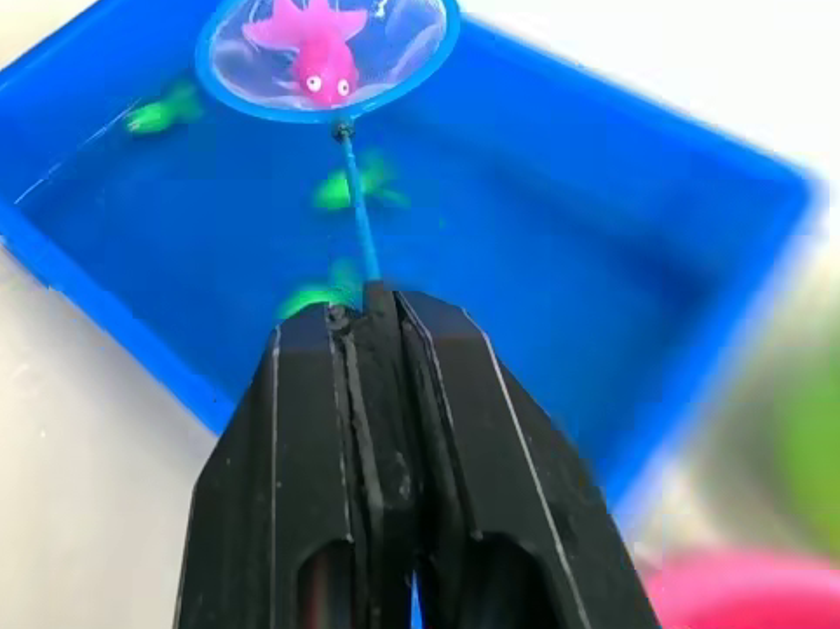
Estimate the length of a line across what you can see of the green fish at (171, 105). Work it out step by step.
True span ≈ 3.7 cm
Opposite edges: (126, 122), (197, 96)
Apparent span = √((197 − 126)² + (122 − 96)²) = 76 px
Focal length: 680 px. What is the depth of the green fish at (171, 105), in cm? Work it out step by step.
Depth = focal length × true span ÷ apparent span = 680 × 3.7 ÷ 76 = 33.1 cm
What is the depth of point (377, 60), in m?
0.187
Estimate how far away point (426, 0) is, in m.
0.191
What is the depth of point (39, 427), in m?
0.280
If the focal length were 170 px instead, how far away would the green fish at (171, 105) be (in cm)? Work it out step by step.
Depth = focal length × true span ÷ apparent span = 170 × 3.7 ÷ 76 = 8.3 cm
